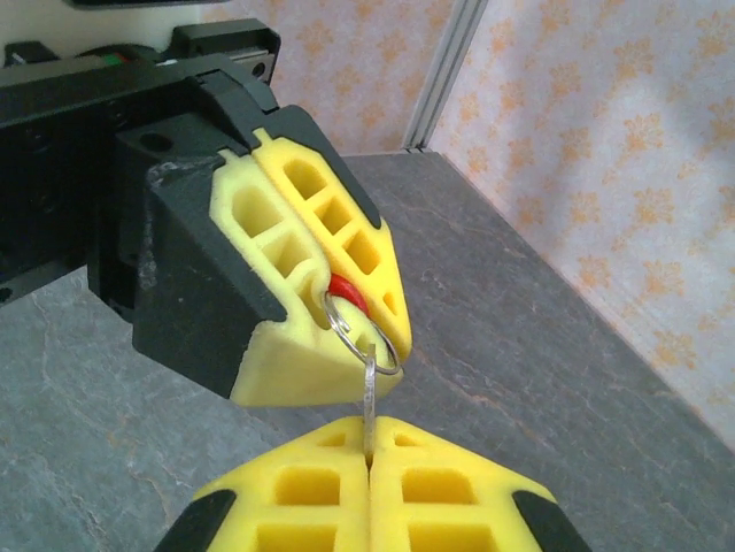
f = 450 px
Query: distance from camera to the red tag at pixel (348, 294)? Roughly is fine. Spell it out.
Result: Four inches.
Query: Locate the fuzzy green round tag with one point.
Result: Not in this picture.
